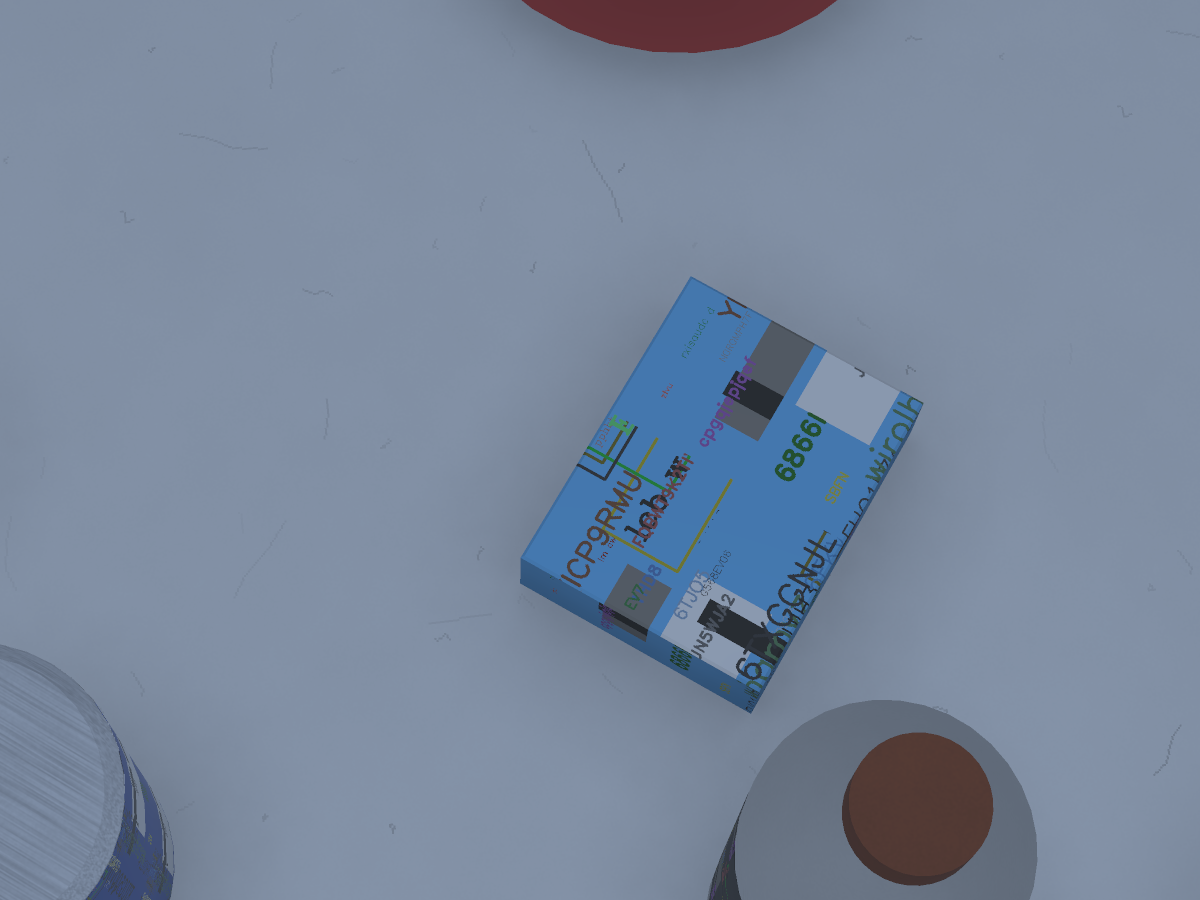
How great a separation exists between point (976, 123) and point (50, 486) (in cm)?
28.3

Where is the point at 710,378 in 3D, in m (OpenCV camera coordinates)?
(0.030, -0.019, 0.771)

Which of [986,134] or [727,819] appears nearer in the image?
[727,819]

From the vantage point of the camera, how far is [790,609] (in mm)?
753

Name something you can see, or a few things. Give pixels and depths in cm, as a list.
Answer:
- box (719, 493): 76.2 cm

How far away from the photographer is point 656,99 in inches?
32.53

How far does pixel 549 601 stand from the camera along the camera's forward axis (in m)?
0.781

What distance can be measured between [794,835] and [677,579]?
14.1cm

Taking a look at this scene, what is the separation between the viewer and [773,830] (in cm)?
63.1

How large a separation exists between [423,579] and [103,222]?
13.9 cm

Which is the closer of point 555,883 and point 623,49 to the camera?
point 555,883

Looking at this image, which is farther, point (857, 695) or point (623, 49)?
point (623, 49)

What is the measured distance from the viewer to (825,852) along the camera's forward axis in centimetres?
61.5

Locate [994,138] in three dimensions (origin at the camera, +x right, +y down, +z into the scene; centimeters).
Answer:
(11.4, -9.0, 82.6)

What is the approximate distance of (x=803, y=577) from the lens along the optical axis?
755mm

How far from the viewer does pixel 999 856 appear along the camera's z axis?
0.623m

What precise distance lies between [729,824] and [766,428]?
106 millimetres

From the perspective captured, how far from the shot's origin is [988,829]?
1.936 feet
